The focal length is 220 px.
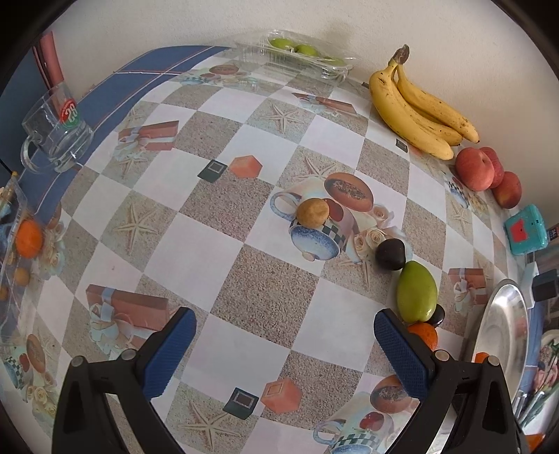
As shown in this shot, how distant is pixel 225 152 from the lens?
199mm

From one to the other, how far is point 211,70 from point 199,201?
27.4cm

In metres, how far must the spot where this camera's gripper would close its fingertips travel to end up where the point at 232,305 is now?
0.05

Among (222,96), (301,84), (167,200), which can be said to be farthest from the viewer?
(301,84)

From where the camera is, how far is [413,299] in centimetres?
14.7

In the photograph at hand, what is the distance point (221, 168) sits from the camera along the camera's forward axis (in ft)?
0.63

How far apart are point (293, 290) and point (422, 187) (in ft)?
0.67

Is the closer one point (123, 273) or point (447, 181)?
point (123, 273)

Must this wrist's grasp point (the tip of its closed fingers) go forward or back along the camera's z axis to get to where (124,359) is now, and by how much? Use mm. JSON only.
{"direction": "back", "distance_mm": 73}

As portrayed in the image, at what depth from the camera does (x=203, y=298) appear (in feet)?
0.50

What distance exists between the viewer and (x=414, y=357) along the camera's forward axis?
2.59 inches

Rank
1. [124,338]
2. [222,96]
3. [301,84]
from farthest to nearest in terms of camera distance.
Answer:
[301,84] → [222,96] → [124,338]

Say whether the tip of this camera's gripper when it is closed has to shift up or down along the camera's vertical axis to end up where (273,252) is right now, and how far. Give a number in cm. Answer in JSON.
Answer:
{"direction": "up", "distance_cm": 2.9}

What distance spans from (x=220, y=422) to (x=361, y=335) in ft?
0.45

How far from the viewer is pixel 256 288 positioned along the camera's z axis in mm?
162

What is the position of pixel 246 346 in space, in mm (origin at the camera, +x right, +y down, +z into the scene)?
(-27, 75, 146)

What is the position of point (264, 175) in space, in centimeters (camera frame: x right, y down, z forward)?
(-1.8, -6.7, 19.6)

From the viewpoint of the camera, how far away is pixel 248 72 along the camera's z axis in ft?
0.86

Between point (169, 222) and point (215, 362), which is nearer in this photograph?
point (215, 362)

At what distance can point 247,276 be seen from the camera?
0.16 m

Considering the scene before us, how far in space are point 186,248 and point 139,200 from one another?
0.08m

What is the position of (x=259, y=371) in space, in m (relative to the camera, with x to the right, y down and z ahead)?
(-0.018, 0.094, 0.141)

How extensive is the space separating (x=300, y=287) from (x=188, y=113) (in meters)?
0.24

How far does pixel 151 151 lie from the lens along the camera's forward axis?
0.19 metres

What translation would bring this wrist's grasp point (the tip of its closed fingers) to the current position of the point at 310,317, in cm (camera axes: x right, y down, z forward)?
(2.1, 2.1, 3.0)

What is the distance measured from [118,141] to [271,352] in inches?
11.65

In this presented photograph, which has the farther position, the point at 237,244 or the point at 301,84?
the point at 301,84
